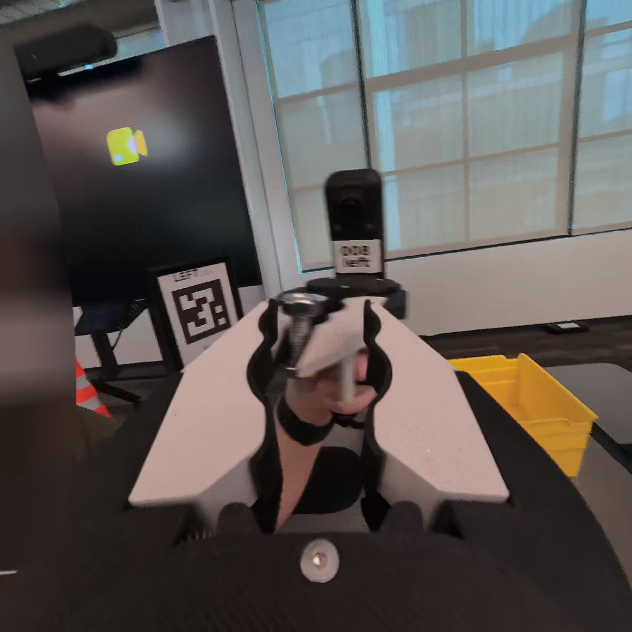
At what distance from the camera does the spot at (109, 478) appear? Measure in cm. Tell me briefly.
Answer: I'd say 6.6 cm.
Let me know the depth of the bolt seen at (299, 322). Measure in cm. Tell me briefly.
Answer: Estimated at 15.2 cm.
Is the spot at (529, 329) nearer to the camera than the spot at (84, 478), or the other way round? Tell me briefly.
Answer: The nearer one is the spot at (84, 478).
